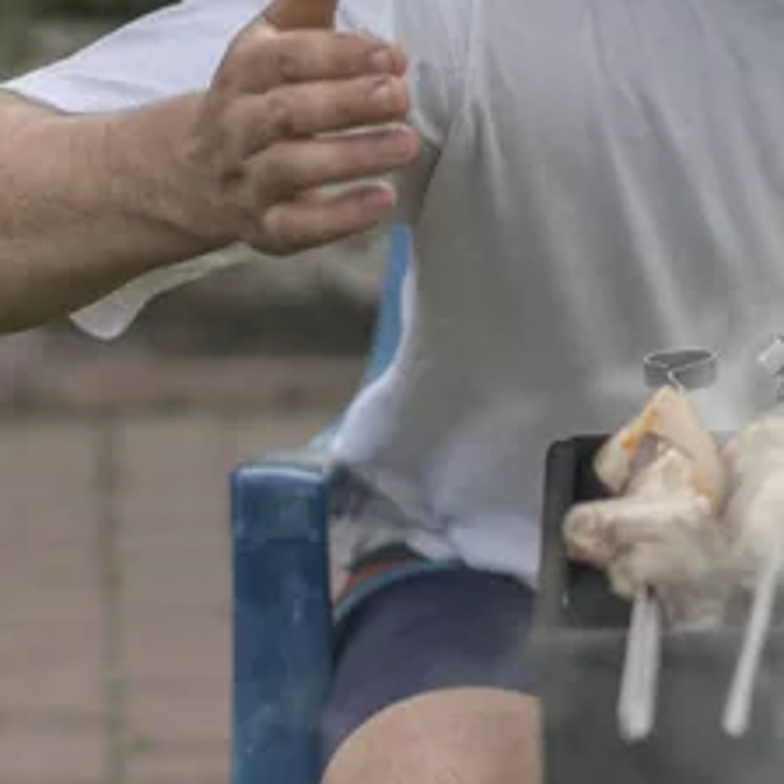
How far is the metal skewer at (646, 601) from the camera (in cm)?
243.4
